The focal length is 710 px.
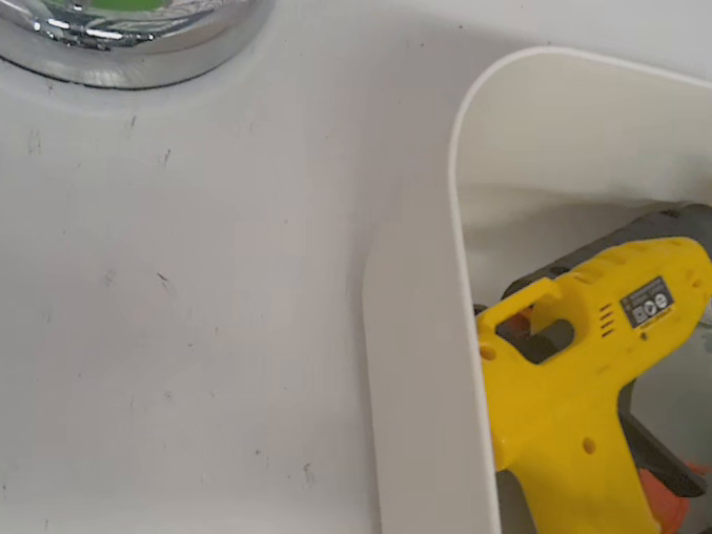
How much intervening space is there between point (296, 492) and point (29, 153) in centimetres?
13.9

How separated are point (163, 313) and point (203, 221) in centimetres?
3.7

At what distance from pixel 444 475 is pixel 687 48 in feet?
1.091

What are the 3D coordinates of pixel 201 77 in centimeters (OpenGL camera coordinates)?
(-6.0, 6.6, -27.2)

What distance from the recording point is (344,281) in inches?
10.56

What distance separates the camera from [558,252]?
317mm

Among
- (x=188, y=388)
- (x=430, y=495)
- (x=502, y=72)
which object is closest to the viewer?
(x=430, y=495)

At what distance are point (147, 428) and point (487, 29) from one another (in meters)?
0.249

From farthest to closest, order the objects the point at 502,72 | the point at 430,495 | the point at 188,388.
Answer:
1. the point at 502,72
2. the point at 188,388
3. the point at 430,495

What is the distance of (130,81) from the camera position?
0.253 m

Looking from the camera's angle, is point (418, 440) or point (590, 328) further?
point (590, 328)

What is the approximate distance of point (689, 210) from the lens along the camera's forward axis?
0.298m

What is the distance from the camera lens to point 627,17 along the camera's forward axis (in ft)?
1.404

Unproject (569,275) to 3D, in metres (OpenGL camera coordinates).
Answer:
(0.067, -0.005, -0.251)

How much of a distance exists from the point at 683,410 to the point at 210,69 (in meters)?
0.227

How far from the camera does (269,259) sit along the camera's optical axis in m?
0.257

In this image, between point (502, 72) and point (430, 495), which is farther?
point (502, 72)

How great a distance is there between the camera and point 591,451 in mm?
226

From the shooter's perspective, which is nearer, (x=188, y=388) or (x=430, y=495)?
(x=430, y=495)

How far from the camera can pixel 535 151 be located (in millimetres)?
298

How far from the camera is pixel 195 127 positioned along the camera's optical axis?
0.263m

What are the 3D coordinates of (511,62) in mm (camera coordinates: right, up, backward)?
(46, 59, -248)

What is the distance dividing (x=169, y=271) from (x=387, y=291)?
0.074 metres
